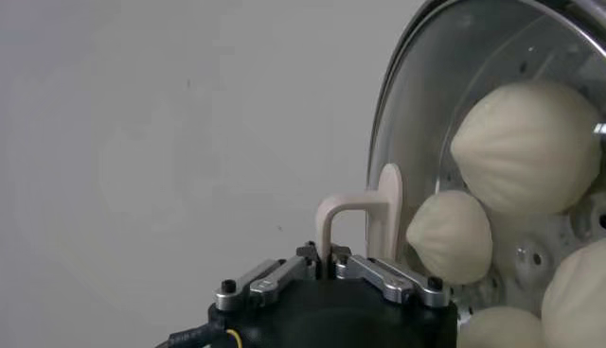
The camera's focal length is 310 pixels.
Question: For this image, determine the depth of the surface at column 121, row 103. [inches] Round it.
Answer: Roughly 19 in

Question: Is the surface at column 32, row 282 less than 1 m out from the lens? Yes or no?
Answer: Yes

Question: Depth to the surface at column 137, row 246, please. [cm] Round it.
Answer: Roughly 51 cm

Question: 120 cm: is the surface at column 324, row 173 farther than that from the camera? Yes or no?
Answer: No

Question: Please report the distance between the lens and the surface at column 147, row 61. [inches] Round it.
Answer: Roughly 18 in

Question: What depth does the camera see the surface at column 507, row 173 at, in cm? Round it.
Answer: Roughly 16 cm

